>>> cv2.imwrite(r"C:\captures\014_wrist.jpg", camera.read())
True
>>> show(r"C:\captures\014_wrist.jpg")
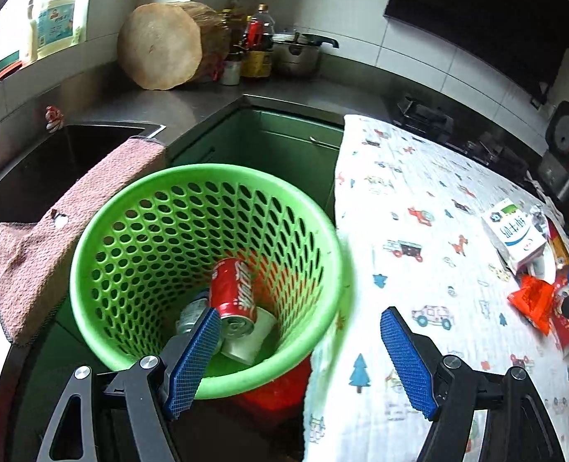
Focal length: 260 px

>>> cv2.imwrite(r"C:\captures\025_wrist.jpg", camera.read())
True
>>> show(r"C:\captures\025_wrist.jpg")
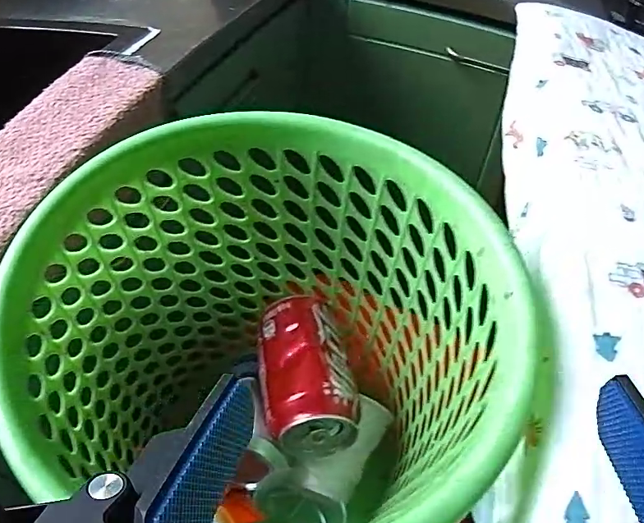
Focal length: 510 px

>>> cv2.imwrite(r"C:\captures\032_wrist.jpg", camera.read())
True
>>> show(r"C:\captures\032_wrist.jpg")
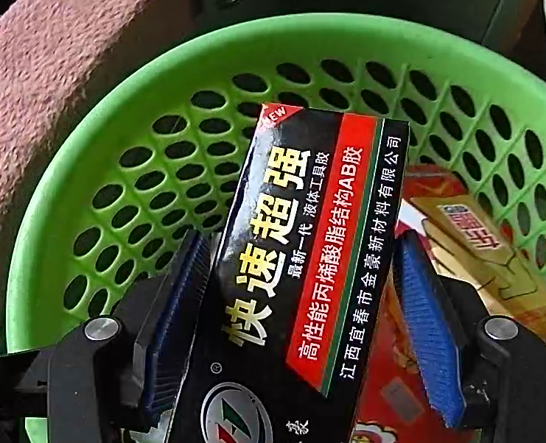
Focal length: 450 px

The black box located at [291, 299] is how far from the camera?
11.2 centimetres

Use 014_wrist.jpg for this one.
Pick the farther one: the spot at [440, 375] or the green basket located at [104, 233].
the green basket located at [104, 233]

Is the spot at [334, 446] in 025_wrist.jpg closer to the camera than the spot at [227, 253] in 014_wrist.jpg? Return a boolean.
true

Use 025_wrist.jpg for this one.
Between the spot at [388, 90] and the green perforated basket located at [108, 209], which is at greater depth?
the spot at [388, 90]

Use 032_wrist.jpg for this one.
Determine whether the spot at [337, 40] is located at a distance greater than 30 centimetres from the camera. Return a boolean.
false

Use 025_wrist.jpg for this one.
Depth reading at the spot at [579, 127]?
35.3 centimetres

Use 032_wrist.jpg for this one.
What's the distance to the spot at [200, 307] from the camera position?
11.4 centimetres

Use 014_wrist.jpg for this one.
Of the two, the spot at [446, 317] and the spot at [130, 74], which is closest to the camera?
the spot at [446, 317]

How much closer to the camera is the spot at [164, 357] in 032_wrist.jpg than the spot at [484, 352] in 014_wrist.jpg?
9.7 centimetres

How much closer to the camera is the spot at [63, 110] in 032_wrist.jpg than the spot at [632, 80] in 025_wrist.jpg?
21.1 centimetres

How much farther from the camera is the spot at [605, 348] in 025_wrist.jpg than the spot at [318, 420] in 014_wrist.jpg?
6.9 centimetres

